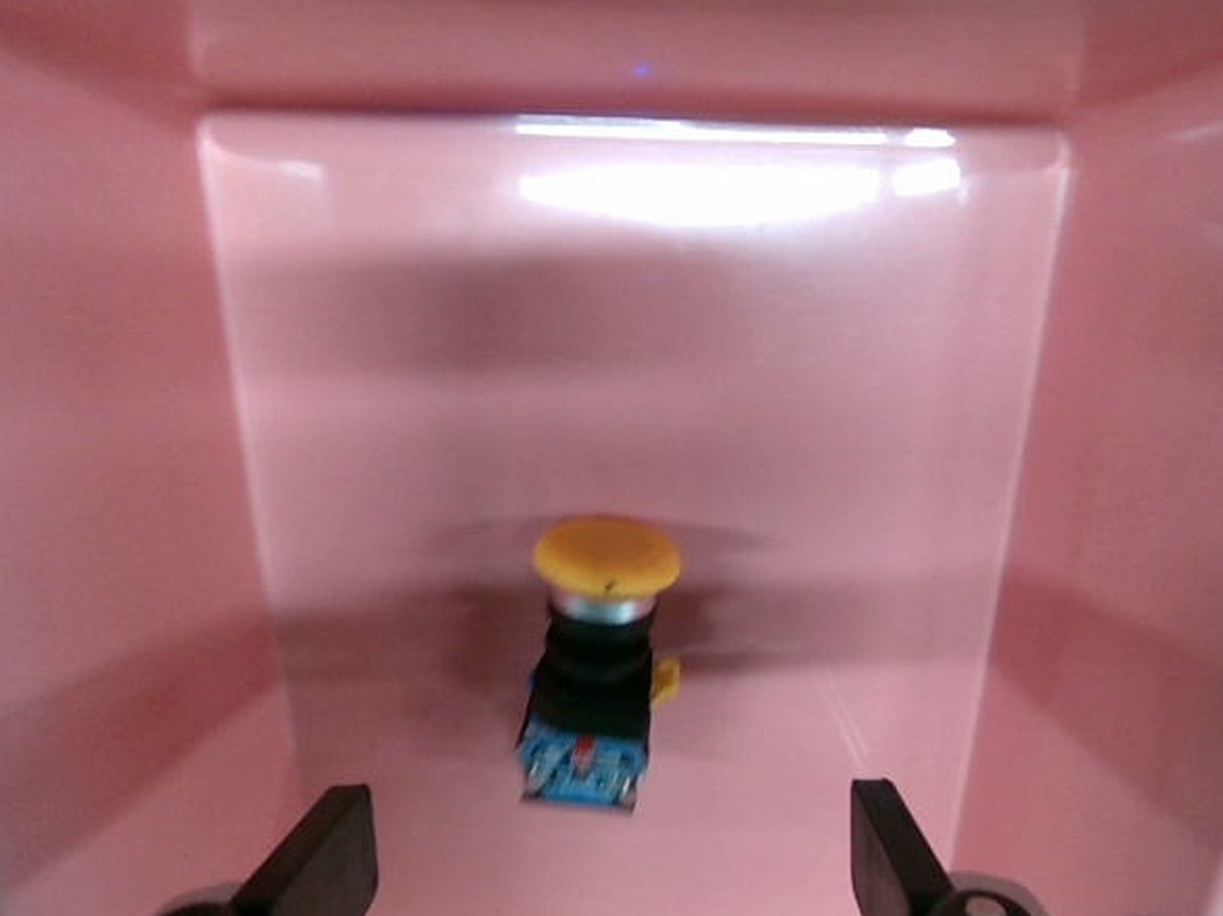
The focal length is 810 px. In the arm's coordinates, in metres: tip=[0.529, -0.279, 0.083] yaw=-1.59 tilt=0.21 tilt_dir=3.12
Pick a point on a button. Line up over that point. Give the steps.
Button: pixel (598, 659)
Where the gripper would land: (624, 671)
Gap right in the image ≈ -0.006 m
Gap up in the image ≈ 0.004 m
Image right, in the arm's axes = (cos(yaw), sin(yaw)) = (cos(-1.59), sin(-1.59)) = (-0.019, -1.000)
Image up, in the arm's axes = (-sin(yaw), cos(yaw)) = (1.000, -0.019)
Move = gap right * image right + gap up * image up = -0.006 * (-0.019, -1.000) + 0.004 * (1.000, -0.019) = (0.004, 0.006) m
Goal = tip + move = (0.529, -0.279) + (0.004, 0.006) = (0.533, -0.273) m
Length of the move = sqrt(0.004^2 + 0.006^2) = 0.007 m
Already lined up (within 0.02 m)? 0.007 < 0.02, so yes
